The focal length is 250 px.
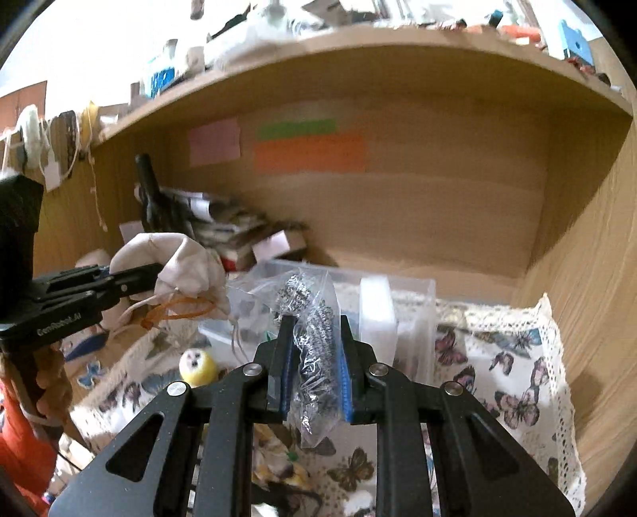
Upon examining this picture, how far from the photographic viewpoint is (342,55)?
0.143m

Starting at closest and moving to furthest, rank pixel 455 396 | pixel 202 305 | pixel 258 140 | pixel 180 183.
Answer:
1. pixel 455 396
2. pixel 202 305
3. pixel 258 140
4. pixel 180 183

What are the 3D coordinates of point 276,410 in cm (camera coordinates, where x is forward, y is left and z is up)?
(6.4, 1.2, -4.4)

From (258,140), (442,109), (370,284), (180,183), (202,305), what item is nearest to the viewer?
(202,305)

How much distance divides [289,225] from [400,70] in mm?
322

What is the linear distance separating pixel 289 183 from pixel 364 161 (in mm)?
145

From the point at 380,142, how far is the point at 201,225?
33.4 cm

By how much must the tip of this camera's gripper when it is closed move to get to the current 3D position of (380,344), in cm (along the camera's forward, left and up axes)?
(6.7, -5.5, -3.3)

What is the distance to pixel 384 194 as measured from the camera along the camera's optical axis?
1.259 feet

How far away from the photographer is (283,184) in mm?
437

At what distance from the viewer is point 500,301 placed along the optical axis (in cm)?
38.5

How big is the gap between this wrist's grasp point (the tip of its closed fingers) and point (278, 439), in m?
0.157

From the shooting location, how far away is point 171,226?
1.185ft

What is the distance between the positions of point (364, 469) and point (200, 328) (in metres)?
0.242

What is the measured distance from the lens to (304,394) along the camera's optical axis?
0.096 metres

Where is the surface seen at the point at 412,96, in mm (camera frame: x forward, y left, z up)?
(281, -144, 248)

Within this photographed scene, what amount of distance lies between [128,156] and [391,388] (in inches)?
24.59

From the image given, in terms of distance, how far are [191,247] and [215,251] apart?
0.899 ft

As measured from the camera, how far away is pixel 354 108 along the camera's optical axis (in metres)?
0.322

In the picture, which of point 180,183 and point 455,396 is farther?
point 180,183

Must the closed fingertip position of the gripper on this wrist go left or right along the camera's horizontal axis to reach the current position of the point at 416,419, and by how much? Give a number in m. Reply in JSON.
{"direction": "right", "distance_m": 0.027}

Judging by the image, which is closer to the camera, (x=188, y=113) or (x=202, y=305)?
(x=202, y=305)

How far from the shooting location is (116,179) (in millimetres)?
381

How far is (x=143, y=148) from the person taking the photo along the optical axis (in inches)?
16.97

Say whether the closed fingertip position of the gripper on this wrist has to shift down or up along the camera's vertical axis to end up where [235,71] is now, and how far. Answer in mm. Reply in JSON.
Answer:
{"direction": "up", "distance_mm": 205}

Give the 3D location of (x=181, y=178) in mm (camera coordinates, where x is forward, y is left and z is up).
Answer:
(514, 327, 209)

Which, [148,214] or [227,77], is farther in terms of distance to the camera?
[148,214]
